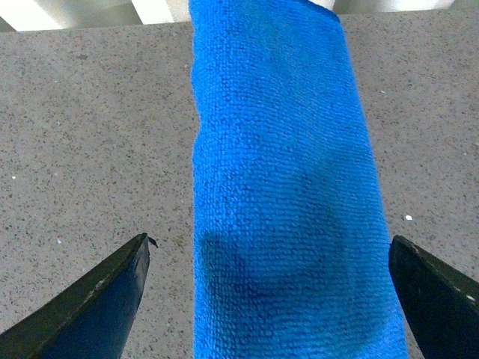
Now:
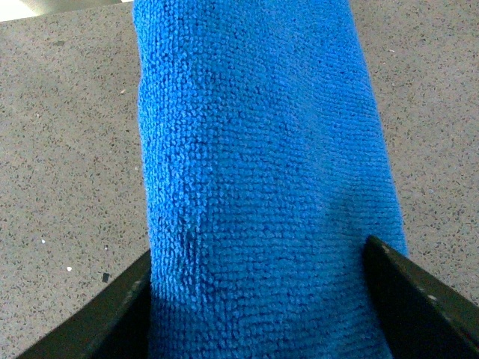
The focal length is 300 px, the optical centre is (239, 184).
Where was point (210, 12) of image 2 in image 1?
[255, 86]
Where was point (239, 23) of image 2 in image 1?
[275, 95]
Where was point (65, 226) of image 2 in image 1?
[81, 228]
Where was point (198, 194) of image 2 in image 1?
[247, 227]
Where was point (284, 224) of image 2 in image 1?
[304, 248]
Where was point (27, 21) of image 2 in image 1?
[52, 33]
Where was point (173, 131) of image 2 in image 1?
[229, 179]
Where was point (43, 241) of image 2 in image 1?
[59, 241]
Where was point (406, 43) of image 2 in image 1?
[395, 87]
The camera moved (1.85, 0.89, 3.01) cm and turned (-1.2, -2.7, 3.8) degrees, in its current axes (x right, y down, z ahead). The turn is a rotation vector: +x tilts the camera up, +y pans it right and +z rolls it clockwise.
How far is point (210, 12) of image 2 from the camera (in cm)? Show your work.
Same point in image 1: (255, 86)
Lens distortion: small
Without the rotation = (255, 86) rotated by (1.2, 2.7, -3.8) degrees = (263, 77)
Shift in y = 77 - 12 = 65 px
Pixels from centre = 77 - 184 = -107 px
Depth = (focal length × move down - pixels from centre × move ahead) / shift = (300 × 0.89 - (-107) × 3.01) / 65 = (267 - (-322.07)) / 65 = 589.07 / 65 = 9.1 cm
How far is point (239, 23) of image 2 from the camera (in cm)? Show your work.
Same point in image 1: (275, 95)
Lens distortion: small
Without the rotation = (275, 95) rotated by (1.2, 2.7, -3.8) degrees = (283, 85)
Shift in y = 85 - 23 = 62 px
Pixels from centre = 85 - 184 = -99 px
Depth = (focal length × move down - pixels from centre × move ahead) / shift = (300 × 0.89 - (-99) × 3.01) / 62 = (267 - (-297.99)) / 62 = 564.99 / 62 = 9.1 cm
